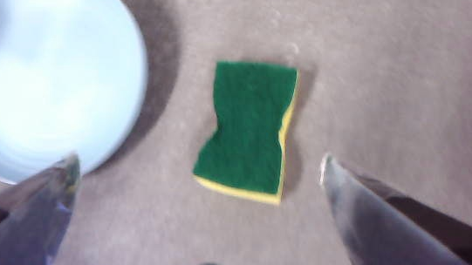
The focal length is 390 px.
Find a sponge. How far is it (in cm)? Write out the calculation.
Position in the image: (242, 162)
Opposite edges: (235, 195), (257, 63)
Apparent size = sqrt((257 - 235)^2 + (195 - 63)^2) = 134 px
Physical size ≈ 10.4 cm
Depth = focal length * physical size / apparent size = 390 * 10.4 / 134 = 30.3 cm
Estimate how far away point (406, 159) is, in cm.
28.7
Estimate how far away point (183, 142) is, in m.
0.35
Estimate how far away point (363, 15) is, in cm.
33.4
